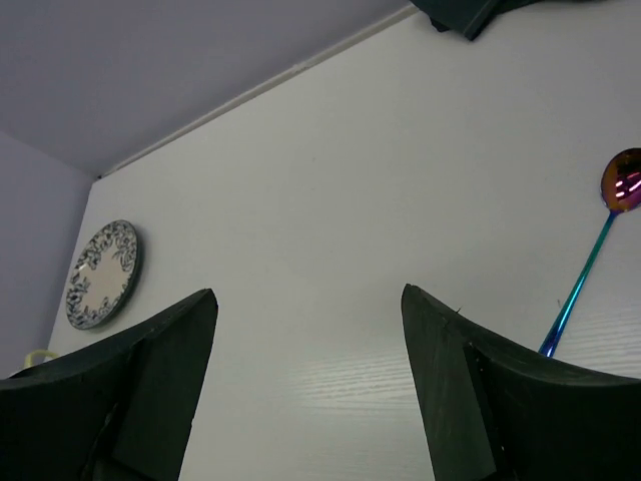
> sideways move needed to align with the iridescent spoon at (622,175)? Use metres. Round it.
right by 0.26m
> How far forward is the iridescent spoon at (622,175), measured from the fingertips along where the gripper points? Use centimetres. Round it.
17cm
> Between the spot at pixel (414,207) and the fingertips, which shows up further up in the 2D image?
the spot at pixel (414,207)
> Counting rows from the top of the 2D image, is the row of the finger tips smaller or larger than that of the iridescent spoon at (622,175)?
larger
